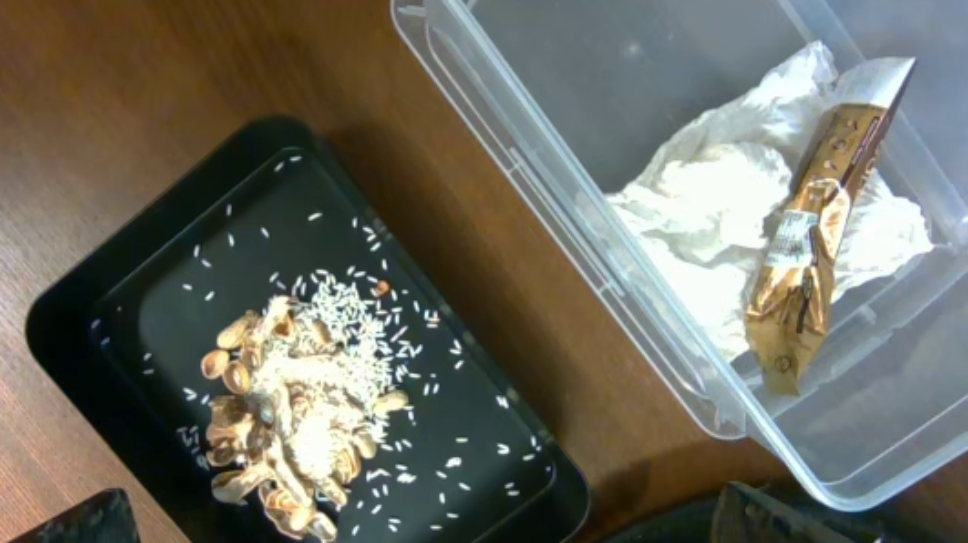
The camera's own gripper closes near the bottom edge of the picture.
how much further forward from the jaw tips to the black tray at pixel (126, 323)
Spell it out. Twenty-three centimetres.
how much further forward from the jaw tips to the brown wrapper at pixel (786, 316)
Spell it out. Twenty centimetres.
For alignment with the black tray at pixel (126, 323), what lateral step should the arm take? Spell it out. Seventeen centimetres left.
How far apart sideways are the gripper tips and the brown wrapper, and in what direction? Spell it out. Eighteen centimetres right.
